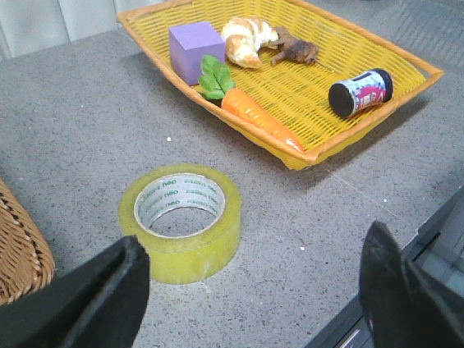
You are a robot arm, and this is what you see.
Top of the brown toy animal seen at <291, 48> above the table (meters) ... 0.04
